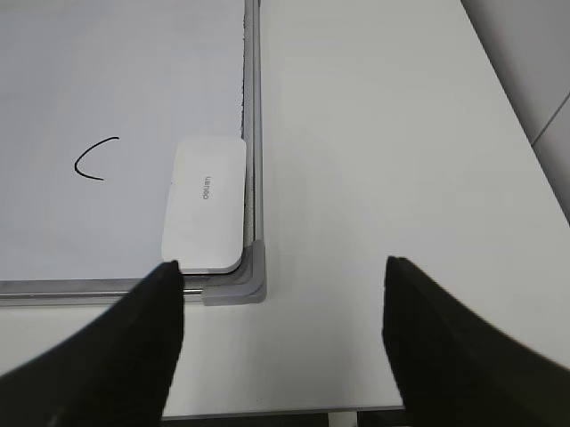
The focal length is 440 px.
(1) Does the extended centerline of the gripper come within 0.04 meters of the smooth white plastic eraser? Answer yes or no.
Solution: No
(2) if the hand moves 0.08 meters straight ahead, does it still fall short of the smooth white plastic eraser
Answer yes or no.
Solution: Yes
